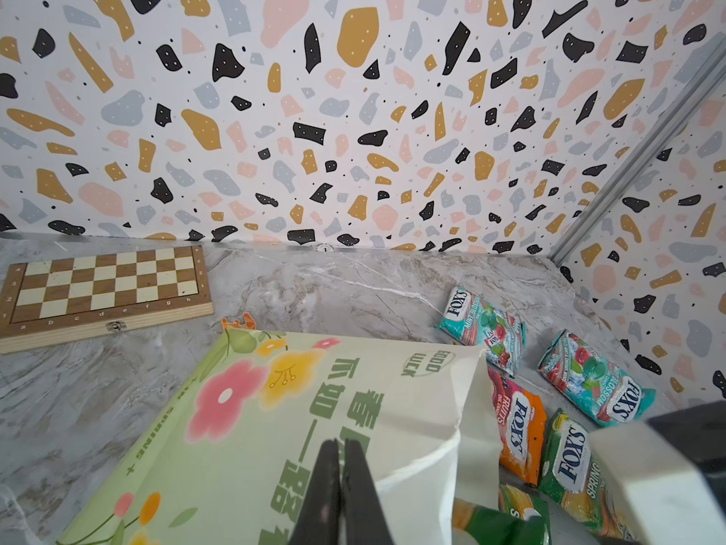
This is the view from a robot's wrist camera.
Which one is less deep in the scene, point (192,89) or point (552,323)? point (192,89)
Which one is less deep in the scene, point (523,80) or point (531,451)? point (531,451)
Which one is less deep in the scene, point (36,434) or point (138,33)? point (36,434)
